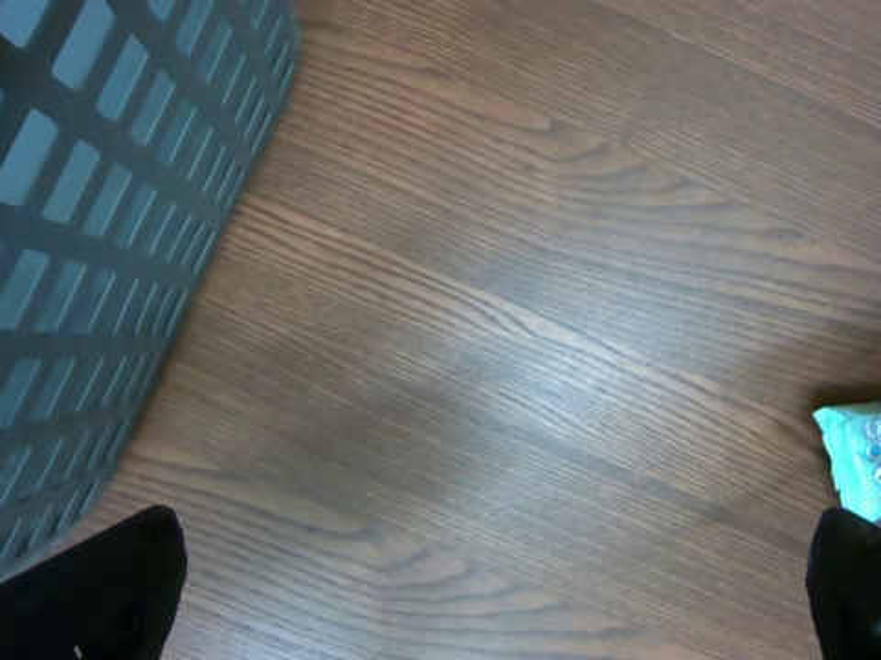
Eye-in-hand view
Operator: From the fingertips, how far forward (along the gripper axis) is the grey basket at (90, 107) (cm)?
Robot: 12.2
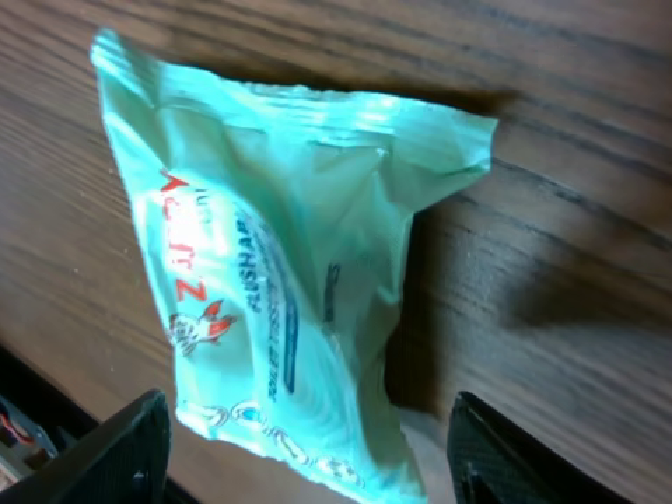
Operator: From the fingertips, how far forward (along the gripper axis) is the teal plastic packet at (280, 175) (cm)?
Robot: 1.3
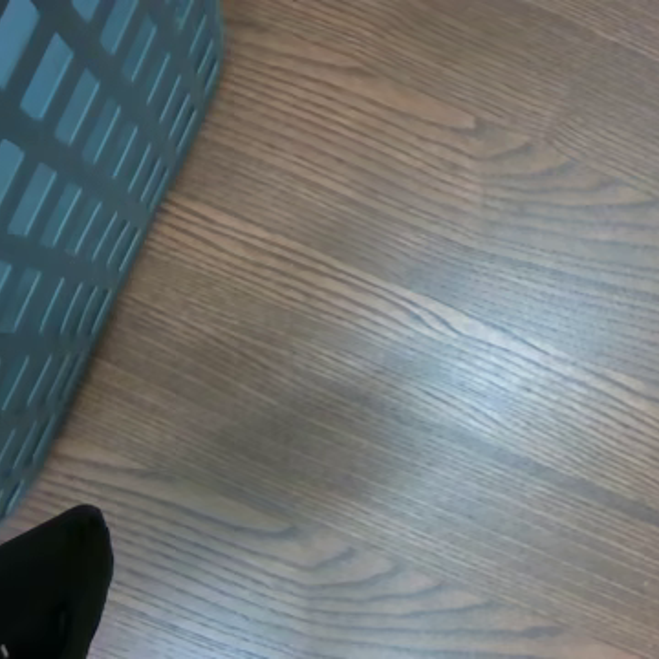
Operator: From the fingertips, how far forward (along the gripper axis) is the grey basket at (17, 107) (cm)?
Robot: 11.8
